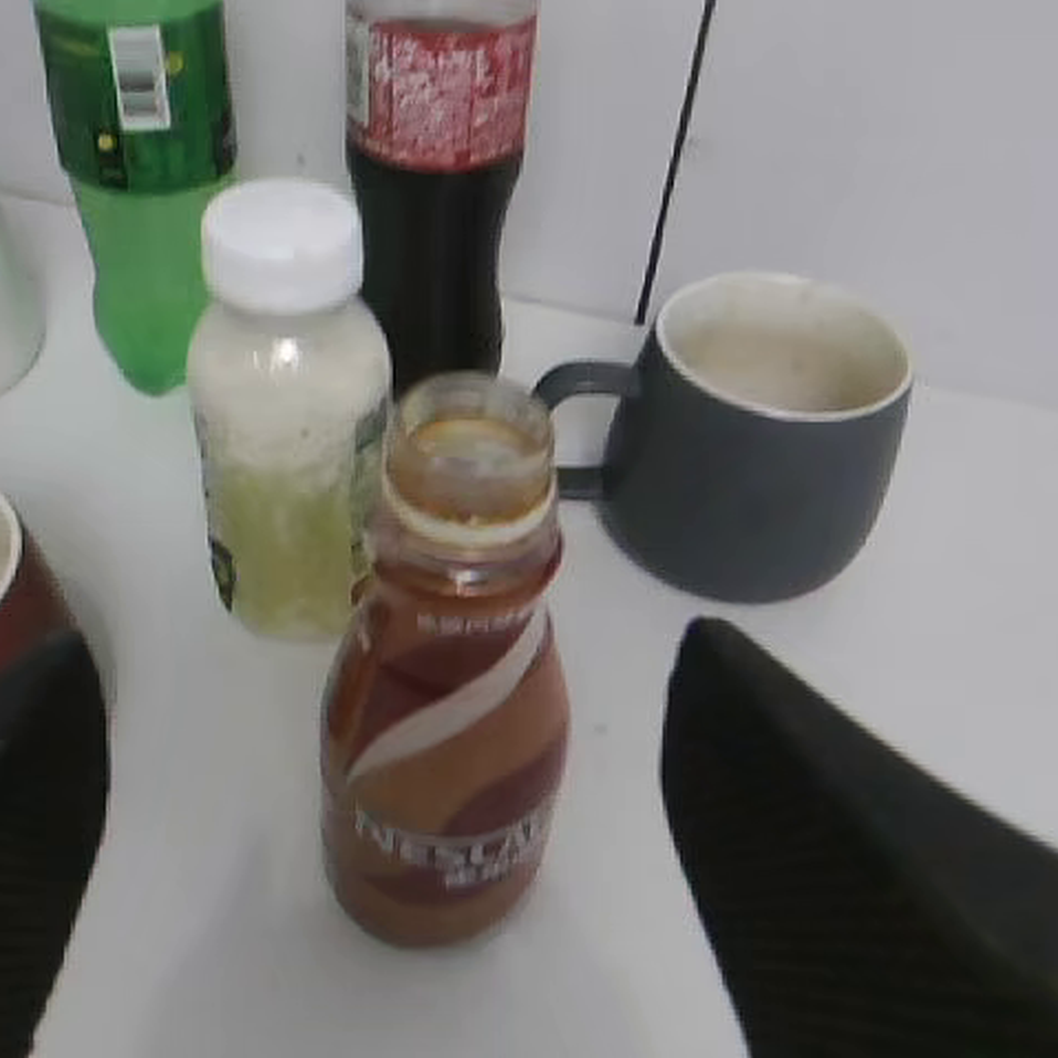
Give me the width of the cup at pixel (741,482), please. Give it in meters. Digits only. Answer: 0.106
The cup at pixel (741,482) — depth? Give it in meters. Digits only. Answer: 0.318
